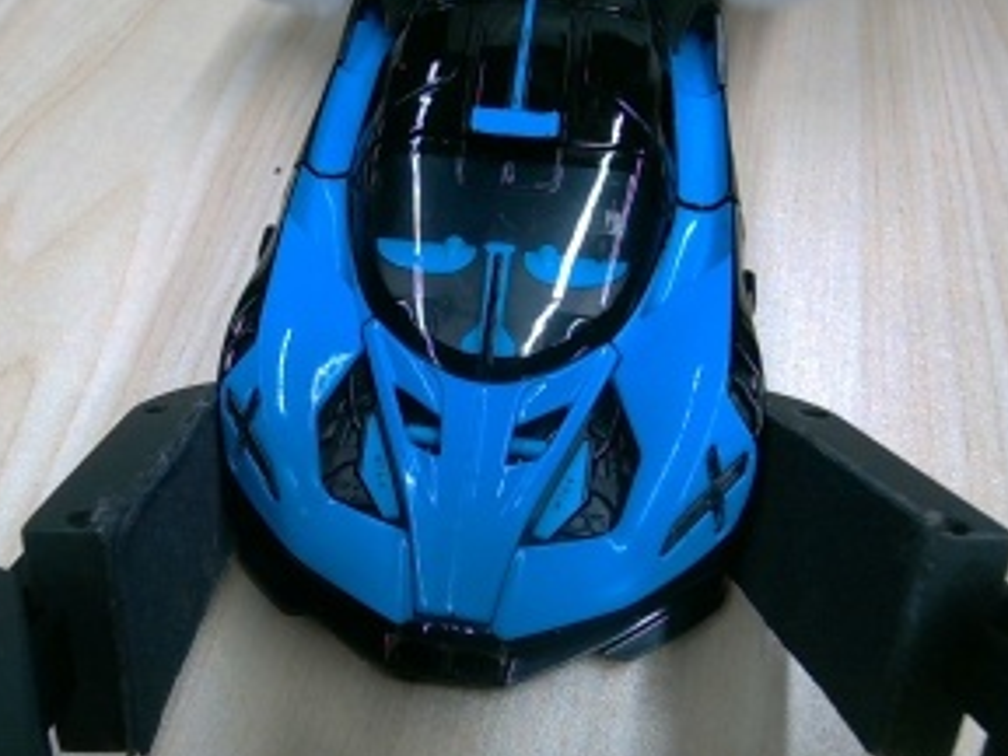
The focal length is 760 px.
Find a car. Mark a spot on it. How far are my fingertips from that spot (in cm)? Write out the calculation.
Where the fingertips would meet: pixel (474, 428), depth ≈ 11.2 cm
Car: pixel (491, 393), depth ≈ 8.1 cm
Forward = object depth - fingertip depth = 8.1 - 11.2 = -3.1 cm
Right of the fingertips ≈ -0.1 cm
Down from the fingertips ≈ -0.6 cm
Straight-line distance = sqrt(forward^2 + right^2 + down^2) = sqrt((-3.1)^2 + (-0.1)^2 + (-0.6)^2) = 3.2 cm
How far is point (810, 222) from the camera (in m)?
0.132
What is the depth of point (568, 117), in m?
0.090
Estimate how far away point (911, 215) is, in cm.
13.2
